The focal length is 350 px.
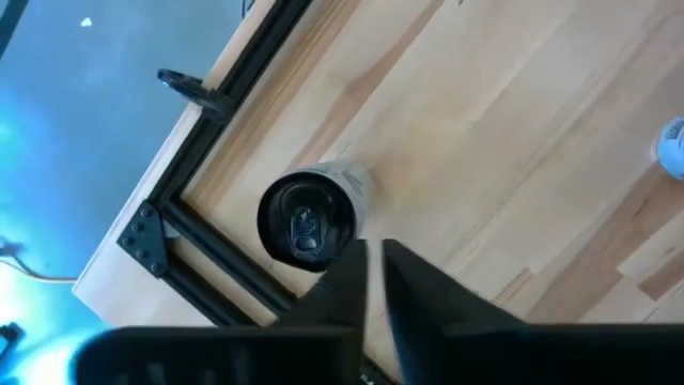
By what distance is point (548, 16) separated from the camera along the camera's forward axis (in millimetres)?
280

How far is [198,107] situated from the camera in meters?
0.321

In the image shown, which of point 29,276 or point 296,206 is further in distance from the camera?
point 29,276

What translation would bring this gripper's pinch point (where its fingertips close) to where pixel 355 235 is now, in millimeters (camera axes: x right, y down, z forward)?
(-4, 2, 70)

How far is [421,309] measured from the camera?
67 mm

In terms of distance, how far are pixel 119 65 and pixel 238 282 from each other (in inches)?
53.67

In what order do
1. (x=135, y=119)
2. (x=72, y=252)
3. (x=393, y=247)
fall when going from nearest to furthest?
(x=393, y=247) < (x=135, y=119) < (x=72, y=252)

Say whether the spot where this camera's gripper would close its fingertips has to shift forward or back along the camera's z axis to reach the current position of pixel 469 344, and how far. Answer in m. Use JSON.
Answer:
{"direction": "back", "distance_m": 0.061}

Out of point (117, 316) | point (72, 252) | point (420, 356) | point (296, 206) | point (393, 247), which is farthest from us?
point (72, 252)

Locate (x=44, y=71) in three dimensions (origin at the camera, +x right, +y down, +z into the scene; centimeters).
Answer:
(-120.0, -49.8, 137.0)

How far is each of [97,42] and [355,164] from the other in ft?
4.860

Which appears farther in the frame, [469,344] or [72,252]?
[72,252]

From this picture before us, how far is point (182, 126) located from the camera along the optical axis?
330 mm

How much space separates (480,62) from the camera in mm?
294

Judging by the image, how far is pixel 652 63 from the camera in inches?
10.73

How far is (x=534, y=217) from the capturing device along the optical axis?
305 mm

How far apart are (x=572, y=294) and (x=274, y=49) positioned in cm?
35.1

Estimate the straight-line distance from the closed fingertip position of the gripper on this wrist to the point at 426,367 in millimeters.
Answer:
46

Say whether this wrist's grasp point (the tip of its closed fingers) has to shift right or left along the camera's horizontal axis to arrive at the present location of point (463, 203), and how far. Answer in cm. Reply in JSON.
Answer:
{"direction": "right", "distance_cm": 9.8}

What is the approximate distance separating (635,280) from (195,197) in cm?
41.9

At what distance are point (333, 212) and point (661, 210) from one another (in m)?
0.293

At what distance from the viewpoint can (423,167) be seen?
12.40 inches

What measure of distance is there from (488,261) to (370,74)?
20.2cm

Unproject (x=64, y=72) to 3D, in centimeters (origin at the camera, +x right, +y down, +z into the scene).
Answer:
(-110.7, -48.8, 135.5)

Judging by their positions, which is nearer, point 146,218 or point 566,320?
point 566,320

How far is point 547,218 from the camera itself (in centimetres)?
30.3

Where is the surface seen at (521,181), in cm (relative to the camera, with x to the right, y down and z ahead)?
(15.5, -1.3, 30.2)
